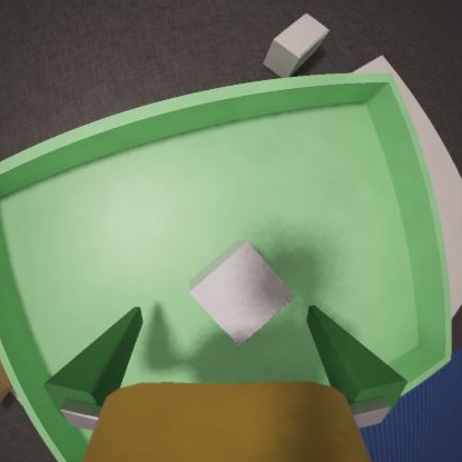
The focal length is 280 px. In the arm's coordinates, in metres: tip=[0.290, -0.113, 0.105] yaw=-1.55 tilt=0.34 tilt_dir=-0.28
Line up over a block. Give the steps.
Block: at (295, 46)
Going straight down, the gripper lands at: (219, 302)
Gap right in the image ≈ 0.047 m
Gap up in the image ≈ 0.162 m
Image right, in the arm's axes = (cos(yaw), sin(yaw)) = (cos(-1.55), sin(-1.55)) = (0.021, -1.000)
Image up, in the arm's axes = (-sin(yaw), cos(yaw)) = (1.000, 0.021)
Move = gap right · image right + gap up · image up = 0.047 · (0.021, -1.000) + 0.162 · (1.000, 0.021) = (0.163, -0.044) m
New position = tip + move = (0.290, -0.113) + (0.163, -0.044) = (0.453, -0.157) m
Length of the move = √(0.163² + (-0.044)²) = 0.169 m
Already lined up (within 0.02 m)? 0.169 ≥ 0.02, so no
